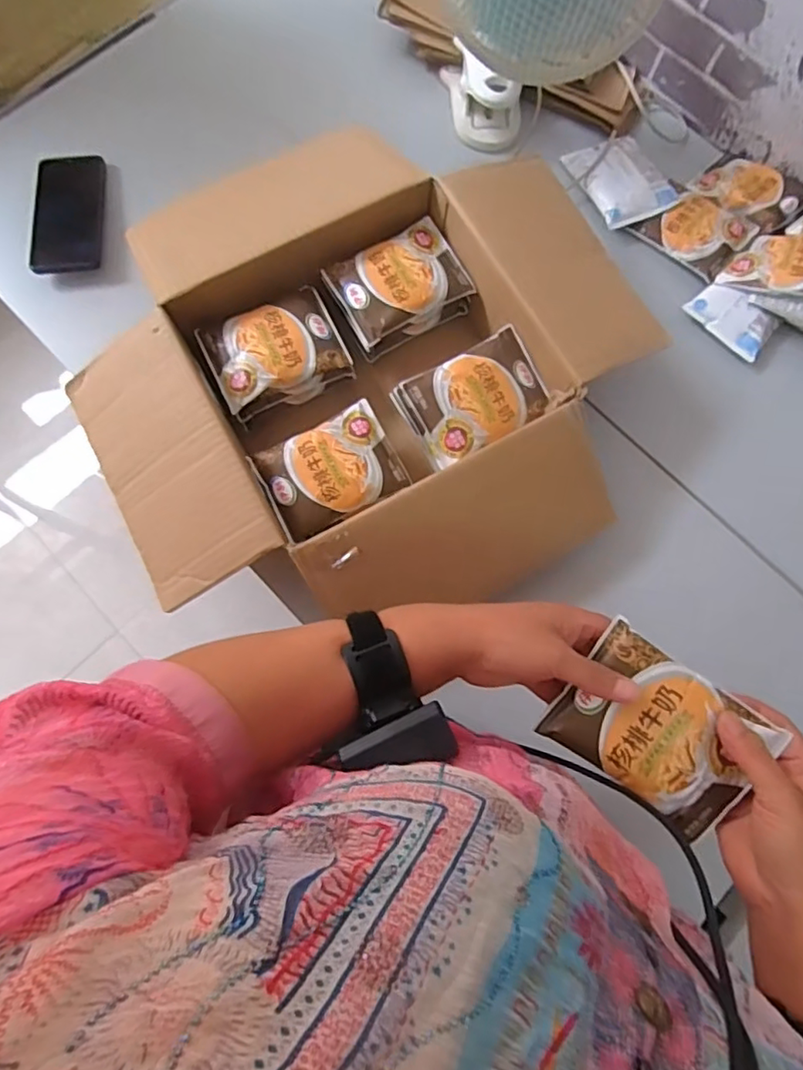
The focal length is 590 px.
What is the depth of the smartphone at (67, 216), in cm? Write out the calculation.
Opposite edges: (72, 156), (64, 274)
Actual size across the view ≈ 14.0 cm
Size in the image = √((72 - 64)² + (274 - 156)²) = 118 px
Distance from the camera = focal length · actual size / size in the image = 590 · 14.0 / 118 = 70.0 cm
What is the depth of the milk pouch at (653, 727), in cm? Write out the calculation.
Opposite edges: (571, 687), (738, 805)
Actual size across the view ≈ 13.7 cm
Size in the image = √((738 - 571)² + (805 - 687)²) = 204 px
Distance from the camera = focal length · actual size / size in the image = 590 · 13.7 / 204 = 39.6 cm
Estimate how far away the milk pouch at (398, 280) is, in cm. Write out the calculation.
Opposite edges: (346, 319), (459, 260)
Actual size across the view ≈ 13.5 cm
Size in the image = √((459 - 346)² + (319 - 260)²) = 127 px
Distance from the camera = focal length · actual size / size in the image = 590 · 13.5 / 127 = 62.7 cm
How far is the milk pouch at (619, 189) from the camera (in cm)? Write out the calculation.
Opposite edges: (590, 147), (644, 221)
Actual size across the view ≈ 11.4 cm
Size in the image = √((644 - 590)² + (221 - 147)²) = 92 px
Distance from the camera = focal length · actual size / size in the image = 590 · 11.4 / 92 = 73.1 cm
